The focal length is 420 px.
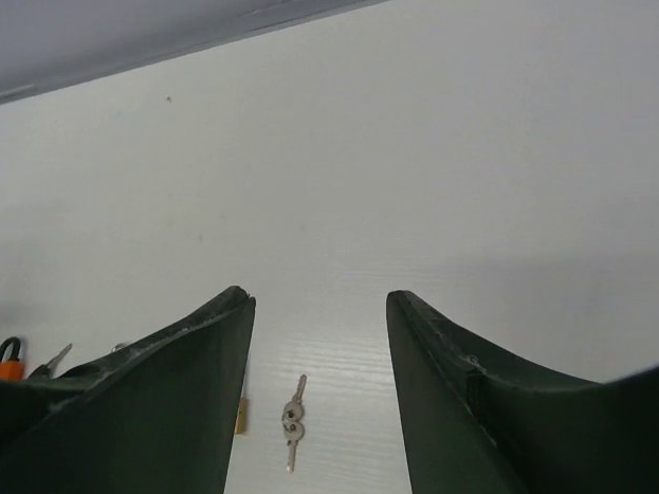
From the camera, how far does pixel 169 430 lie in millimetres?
73

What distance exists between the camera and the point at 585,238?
289mm

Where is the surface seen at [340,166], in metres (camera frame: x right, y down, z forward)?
(0.010, -0.075, 0.385)

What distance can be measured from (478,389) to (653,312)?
26.6cm

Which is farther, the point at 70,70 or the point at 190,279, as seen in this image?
the point at 70,70

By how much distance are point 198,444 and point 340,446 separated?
0.230 m

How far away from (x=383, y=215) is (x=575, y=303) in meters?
0.154

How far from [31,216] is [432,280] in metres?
0.517

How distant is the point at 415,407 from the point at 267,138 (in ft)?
1.218

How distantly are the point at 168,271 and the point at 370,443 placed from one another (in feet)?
0.827

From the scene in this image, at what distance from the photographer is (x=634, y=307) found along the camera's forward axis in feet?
0.867

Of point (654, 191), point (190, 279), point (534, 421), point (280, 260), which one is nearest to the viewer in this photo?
point (534, 421)

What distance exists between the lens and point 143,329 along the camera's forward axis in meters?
0.395

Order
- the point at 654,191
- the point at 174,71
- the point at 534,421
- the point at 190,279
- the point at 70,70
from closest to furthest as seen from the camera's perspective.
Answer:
1. the point at 534,421
2. the point at 654,191
3. the point at 190,279
4. the point at 174,71
5. the point at 70,70

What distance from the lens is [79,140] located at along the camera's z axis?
0.556 meters

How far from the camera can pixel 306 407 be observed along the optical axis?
0.313m

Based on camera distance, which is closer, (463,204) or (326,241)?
(463,204)

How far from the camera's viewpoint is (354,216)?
0.360 m

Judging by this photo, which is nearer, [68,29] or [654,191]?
[654,191]

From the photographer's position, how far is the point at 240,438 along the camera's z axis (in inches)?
12.70

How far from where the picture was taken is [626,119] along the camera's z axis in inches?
12.21

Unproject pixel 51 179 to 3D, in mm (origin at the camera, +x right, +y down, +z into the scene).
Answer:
(-373, -91, 546)

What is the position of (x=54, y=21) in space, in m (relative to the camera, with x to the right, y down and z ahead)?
(-0.379, -0.311, 0.560)
